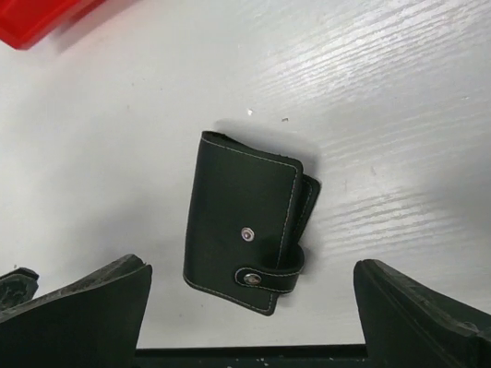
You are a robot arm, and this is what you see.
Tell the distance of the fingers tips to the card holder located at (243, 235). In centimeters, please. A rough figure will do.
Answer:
10
